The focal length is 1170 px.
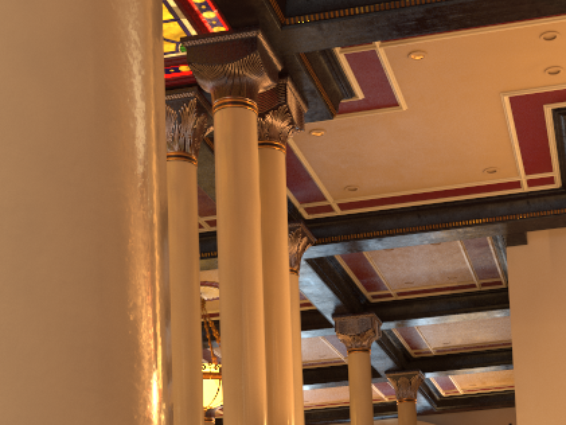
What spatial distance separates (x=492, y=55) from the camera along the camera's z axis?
36.7 ft

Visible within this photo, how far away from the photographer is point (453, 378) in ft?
77.7

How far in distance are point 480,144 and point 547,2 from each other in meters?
3.38

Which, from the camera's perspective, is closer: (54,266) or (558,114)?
(54,266)

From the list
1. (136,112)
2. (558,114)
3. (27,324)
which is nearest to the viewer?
(27,324)

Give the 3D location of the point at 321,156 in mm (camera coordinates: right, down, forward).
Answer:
(403, -578, 13215)

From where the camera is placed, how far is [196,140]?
11.2 metres

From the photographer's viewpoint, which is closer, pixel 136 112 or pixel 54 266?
pixel 54 266

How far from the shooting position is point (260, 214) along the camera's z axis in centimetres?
990

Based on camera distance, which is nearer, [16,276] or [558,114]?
[16,276]

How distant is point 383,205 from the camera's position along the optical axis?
14.6 meters

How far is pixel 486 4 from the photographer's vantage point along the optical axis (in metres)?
9.78

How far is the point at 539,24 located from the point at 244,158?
2904 millimetres

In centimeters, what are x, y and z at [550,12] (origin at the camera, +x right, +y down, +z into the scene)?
(212, -157, 990)

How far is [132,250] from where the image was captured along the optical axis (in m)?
0.70

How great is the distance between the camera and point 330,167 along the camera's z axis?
1349cm

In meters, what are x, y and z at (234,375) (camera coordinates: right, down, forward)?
(-0.39, 1.26, 9.27)

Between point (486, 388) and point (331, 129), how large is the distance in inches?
524

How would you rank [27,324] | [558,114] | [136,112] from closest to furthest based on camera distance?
1. [27,324]
2. [136,112]
3. [558,114]

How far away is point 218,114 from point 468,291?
28.6 feet

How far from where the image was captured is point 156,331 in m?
0.71

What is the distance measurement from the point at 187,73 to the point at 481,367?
1180 cm

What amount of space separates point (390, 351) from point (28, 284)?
790 inches
